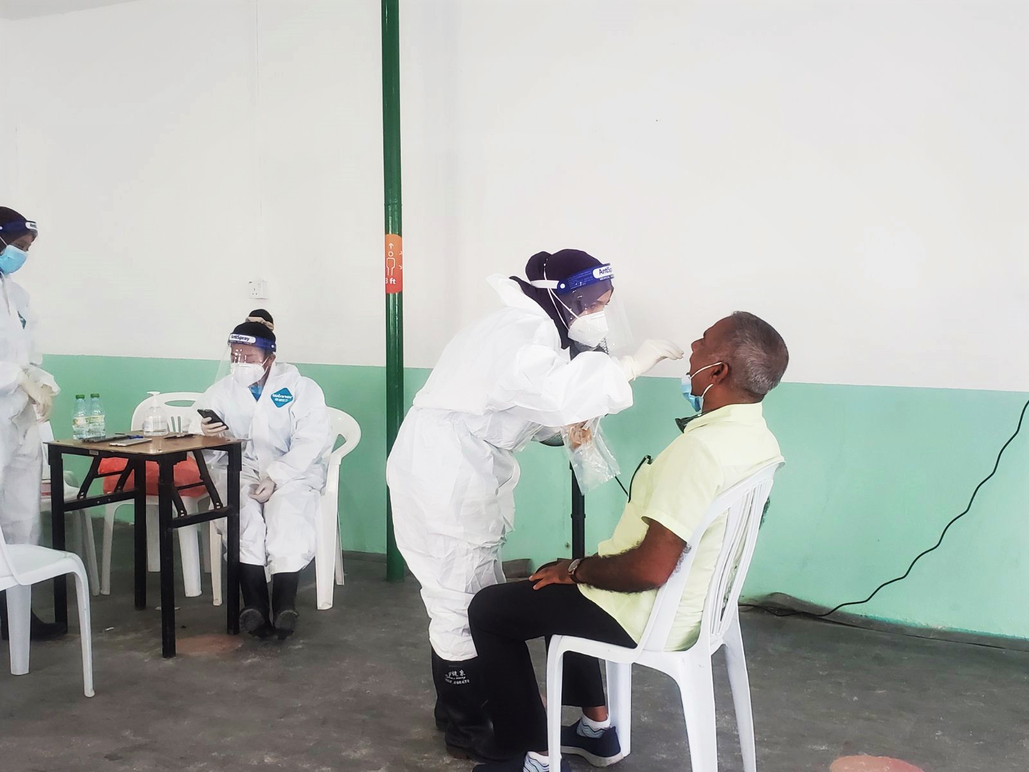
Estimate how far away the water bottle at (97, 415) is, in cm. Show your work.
Edge pixels: (96, 393), (96, 437)
Real span ≈ 14.4 cm
Span in pixels = 437 - 393 = 44 px
Focal length ≈ 880 px
Depth = focal length * real span / span in pixels = 880 * 14.4 / 44 = 288.0 cm
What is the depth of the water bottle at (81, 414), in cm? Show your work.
Edge pixels: (80, 394), (80, 439)
Real span ≈ 14.5 cm
Span in pixels = 439 - 394 = 45 px
Depth = focal length * real span / span in pixels = 880 * 14.5 / 45 = 283.6 cm
